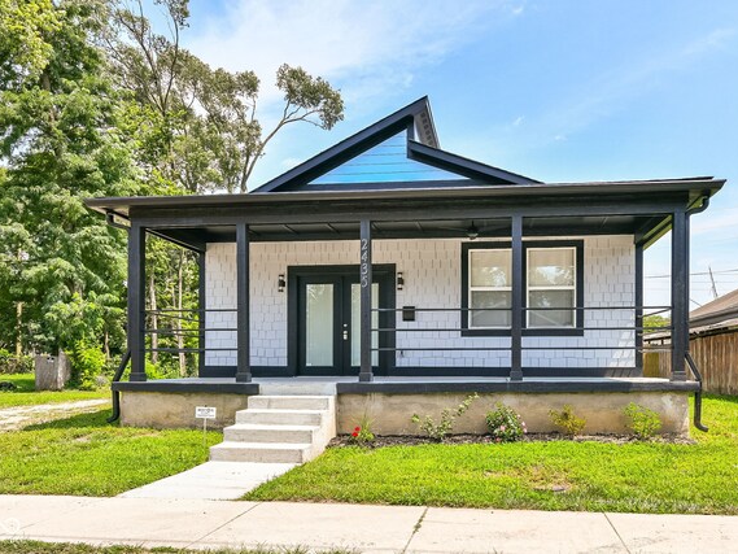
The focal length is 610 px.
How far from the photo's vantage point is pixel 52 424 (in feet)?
32.0

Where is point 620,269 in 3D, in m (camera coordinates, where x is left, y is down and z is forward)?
(-4.31, -0.13, 10.30)

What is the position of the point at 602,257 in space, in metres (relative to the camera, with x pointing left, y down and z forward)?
(-4.01, -0.33, 10.35)

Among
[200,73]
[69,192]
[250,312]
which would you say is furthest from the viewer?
[200,73]

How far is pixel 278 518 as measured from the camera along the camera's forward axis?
15.7 ft

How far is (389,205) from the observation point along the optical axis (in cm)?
881

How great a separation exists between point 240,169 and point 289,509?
24.0 m

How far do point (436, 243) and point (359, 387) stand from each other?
340cm

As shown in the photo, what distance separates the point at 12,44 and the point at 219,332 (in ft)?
26.6

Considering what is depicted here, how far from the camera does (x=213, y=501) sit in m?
5.37

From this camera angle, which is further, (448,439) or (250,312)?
(250,312)

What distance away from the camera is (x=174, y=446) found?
7.68 metres

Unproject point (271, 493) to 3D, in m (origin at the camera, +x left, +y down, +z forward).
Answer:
(0.88, 1.95, 5.50)

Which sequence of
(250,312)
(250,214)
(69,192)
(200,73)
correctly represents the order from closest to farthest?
(250,214) → (250,312) → (69,192) → (200,73)

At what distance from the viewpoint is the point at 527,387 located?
8.24 m

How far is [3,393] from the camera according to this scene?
53.6 feet

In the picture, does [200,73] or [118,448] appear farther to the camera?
[200,73]

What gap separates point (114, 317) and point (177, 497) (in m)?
15.1

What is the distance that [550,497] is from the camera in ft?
17.0

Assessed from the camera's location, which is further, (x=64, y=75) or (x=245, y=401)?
(x=64, y=75)

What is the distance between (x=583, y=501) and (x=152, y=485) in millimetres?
3999

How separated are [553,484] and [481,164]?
631 cm

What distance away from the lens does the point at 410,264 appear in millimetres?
10831
